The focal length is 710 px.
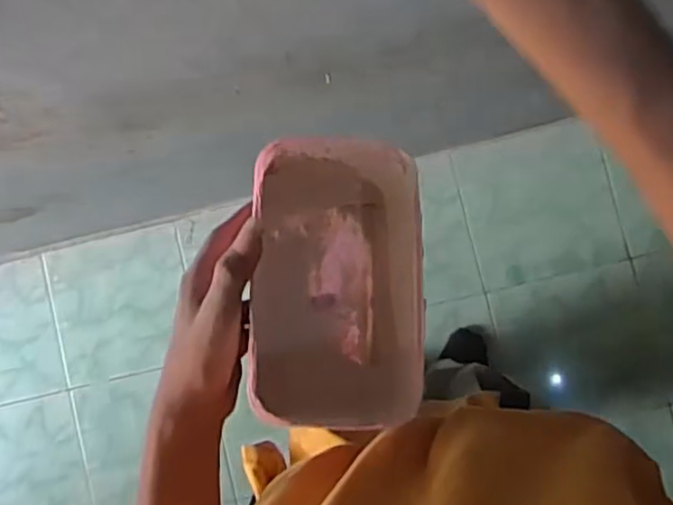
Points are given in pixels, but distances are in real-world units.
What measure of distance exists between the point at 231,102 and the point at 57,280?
2.773ft

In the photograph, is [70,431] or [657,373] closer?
[657,373]

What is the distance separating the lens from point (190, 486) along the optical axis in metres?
0.45

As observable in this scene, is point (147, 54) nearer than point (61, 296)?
Yes

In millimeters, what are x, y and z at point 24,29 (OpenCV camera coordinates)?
(-248, -178, 562)

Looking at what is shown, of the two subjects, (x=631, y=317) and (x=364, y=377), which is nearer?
(x=364, y=377)

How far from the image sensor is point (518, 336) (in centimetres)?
142.9

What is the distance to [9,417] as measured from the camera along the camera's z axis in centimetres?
147.6

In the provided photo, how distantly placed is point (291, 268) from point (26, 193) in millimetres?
747

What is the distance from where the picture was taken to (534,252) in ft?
4.61

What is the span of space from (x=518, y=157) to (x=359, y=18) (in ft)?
2.53

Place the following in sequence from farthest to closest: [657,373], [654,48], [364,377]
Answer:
[657,373] → [364,377] → [654,48]

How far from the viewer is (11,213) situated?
3.793 feet

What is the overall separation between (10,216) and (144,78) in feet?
1.90

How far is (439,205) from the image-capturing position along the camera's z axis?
144.7cm

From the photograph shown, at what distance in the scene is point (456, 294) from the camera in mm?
1458

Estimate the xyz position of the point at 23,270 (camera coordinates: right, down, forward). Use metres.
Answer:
(-0.659, 0.039, 1.484)

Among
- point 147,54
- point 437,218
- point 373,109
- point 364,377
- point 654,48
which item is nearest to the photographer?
point 654,48

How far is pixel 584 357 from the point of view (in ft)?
4.54

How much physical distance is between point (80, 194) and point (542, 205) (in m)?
0.86

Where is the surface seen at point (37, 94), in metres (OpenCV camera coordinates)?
(-0.294, -0.156, 0.693)

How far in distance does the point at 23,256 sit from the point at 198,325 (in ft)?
3.98

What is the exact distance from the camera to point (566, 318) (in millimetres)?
1385
